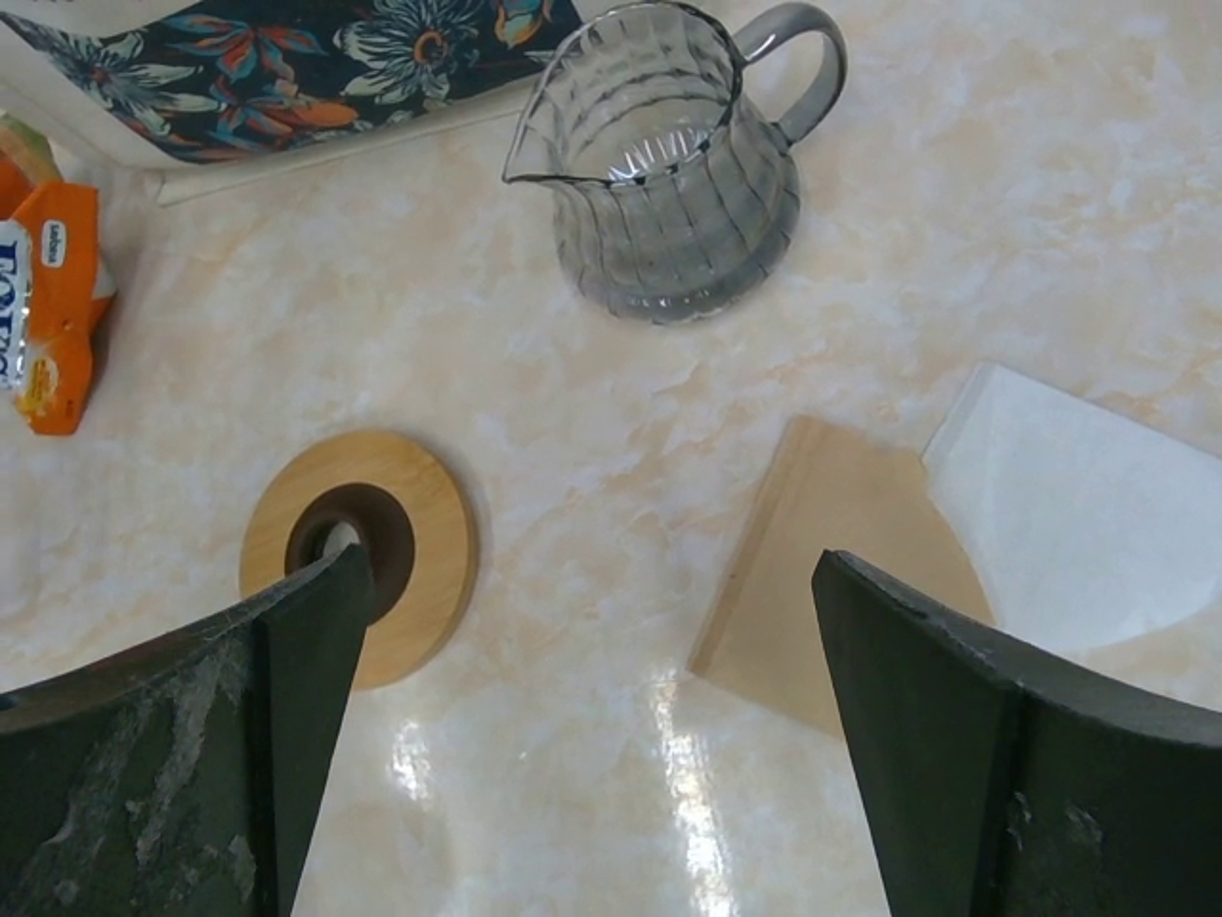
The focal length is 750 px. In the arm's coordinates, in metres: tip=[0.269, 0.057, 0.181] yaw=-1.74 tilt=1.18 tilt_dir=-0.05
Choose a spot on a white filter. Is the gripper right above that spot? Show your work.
White filter: pixel (1079, 507)
Going straight down, the gripper lands at: (715, 629)
Offset right in the picture ~ 0.136 m
Offset up in the picture ~ 0.040 m
Picture right, in the arm's axes = (cos(yaw), sin(yaw)) = (cos(-1.74), sin(-1.74)) = (-0.168, -0.986)
Picture up, in the arm's axes = (-sin(yaw), cos(yaw)) = (0.986, -0.168)
Move = offset right * picture right + offset up * picture up = 0.136 * (-0.168, -0.986) + 0.040 * (0.986, -0.168) = (0.017, -0.141) m
New position = tip + move = (0.269, 0.057) + (0.017, -0.141) = (0.286, -0.084) m
Length of the move = sqrt(0.017**2 + (-0.141)**2) = 0.142 m
Lined up (within 0.02 m)? 0.142 >= 0.02, so no
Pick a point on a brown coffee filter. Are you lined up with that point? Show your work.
Brown coffee filter: pixel (825, 501)
Going straight down, the gripper lands at: (715, 629)
Offset right in the picture ~ 0.046 m
Offset up in the picture ~ 0.049 m
Picture right, in the arm's axes = (cos(yaw), sin(yaw)) = (cos(-1.74), sin(-1.74)) = (-0.168, -0.986)
Picture up, in the arm's axes = (-sin(yaw), cos(yaw)) = (0.986, -0.168)
Move = offset right * picture right + offset up * picture up = 0.046 * (-0.168, -0.986) + 0.049 * (0.986, -0.168) = (0.041, -0.054) m
New position = tip + move = (0.269, 0.057) + (0.041, -0.054) = (0.310, 0.003) m
Length of the move = sqrt(0.041**2 + (-0.054)**2) = 0.068 m
Lined up (within 0.02 m)? 0.068 >= 0.02, so no
